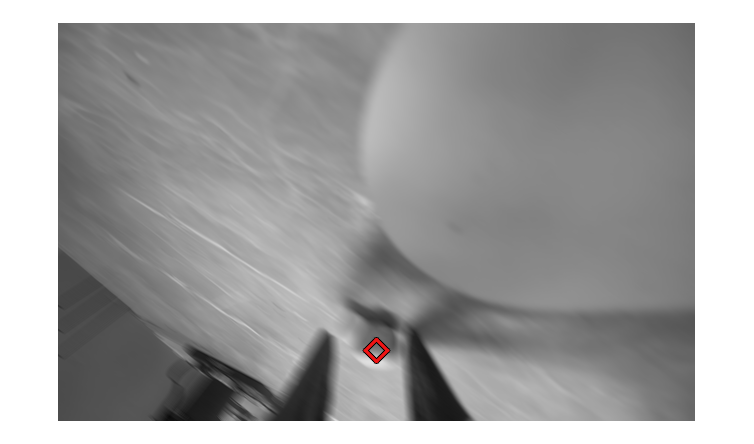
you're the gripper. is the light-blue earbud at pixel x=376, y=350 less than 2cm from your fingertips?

Yes.

